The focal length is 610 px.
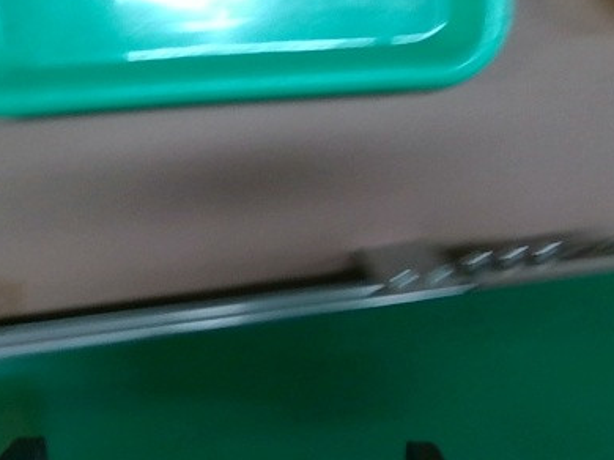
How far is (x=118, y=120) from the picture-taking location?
0.952ft

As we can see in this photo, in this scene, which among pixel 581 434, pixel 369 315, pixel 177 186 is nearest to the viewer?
pixel 369 315

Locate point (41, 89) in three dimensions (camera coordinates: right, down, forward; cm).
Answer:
(-11.9, -6.3, 26.6)

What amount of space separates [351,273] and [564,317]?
10.4 cm

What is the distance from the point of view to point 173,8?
279 mm

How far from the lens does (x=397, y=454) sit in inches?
10.33

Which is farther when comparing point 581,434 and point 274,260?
point 274,260

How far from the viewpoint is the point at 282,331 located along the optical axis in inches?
9.67

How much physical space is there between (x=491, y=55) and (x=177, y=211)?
16.4 cm

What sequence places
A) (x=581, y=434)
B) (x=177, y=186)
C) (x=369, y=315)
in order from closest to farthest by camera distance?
(x=369, y=315) < (x=581, y=434) < (x=177, y=186)

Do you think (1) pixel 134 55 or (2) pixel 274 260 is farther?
(2) pixel 274 260

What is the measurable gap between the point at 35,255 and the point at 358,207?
166mm

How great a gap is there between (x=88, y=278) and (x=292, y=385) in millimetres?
127

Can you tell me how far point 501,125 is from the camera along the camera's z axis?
0.30 m

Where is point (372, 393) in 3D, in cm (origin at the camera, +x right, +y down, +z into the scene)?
(2.7, 6.8, 25.5)

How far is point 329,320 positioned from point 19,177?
0.559 ft

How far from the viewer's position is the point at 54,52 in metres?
0.28

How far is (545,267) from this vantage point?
0.25m

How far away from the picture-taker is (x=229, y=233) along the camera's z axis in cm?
30.7

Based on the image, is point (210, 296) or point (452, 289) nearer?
point (452, 289)

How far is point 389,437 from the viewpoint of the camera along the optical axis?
26.0cm

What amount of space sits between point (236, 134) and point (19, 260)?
12.9cm

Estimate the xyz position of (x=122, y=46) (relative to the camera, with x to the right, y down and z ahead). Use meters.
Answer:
(-0.087, -0.086, 0.281)
